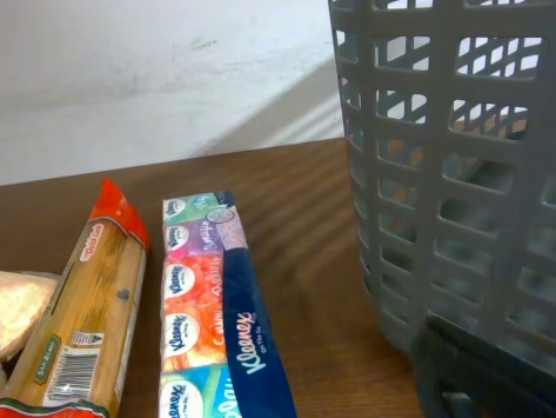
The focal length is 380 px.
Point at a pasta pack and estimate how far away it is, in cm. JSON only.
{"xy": [65, 383], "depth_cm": 24.4}
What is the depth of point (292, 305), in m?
0.328
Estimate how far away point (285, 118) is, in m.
0.595
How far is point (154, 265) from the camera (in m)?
0.399
